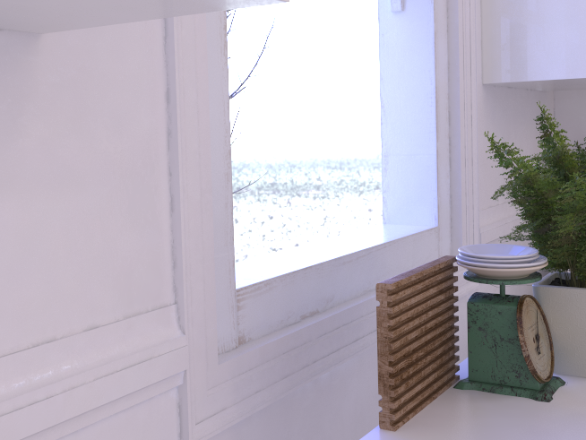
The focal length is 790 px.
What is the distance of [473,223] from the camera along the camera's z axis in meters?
2.49

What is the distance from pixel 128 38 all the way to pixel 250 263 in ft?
2.40

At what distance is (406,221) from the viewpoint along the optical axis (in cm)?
241

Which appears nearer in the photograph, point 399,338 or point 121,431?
point 121,431

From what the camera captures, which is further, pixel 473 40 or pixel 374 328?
pixel 473 40

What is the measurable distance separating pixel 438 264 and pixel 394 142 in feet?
3.40

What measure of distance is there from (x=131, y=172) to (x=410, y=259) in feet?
3.80

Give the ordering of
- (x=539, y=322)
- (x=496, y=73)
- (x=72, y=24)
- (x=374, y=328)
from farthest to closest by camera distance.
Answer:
(x=496, y=73)
(x=374, y=328)
(x=539, y=322)
(x=72, y=24)

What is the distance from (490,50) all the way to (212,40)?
4.54 feet

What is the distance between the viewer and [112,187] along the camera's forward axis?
1.16 m

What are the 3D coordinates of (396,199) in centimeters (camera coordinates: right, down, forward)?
(32, -6, 242)

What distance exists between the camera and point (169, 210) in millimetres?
1274

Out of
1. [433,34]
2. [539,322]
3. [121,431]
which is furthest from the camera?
[433,34]

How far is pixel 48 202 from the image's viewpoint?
3.49 ft

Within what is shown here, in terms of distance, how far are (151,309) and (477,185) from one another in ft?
4.92

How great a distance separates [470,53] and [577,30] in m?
0.32

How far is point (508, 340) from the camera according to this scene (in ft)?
4.69

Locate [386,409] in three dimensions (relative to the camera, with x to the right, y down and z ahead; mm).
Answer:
(149, 299, 1278)

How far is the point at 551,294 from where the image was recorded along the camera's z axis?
4.91 ft

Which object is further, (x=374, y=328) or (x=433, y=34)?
(x=433, y=34)

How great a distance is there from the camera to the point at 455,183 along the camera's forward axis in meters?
2.42

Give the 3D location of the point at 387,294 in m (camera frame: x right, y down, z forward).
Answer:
(0.15, 0.12, 1.26)

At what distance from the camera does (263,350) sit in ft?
4.98
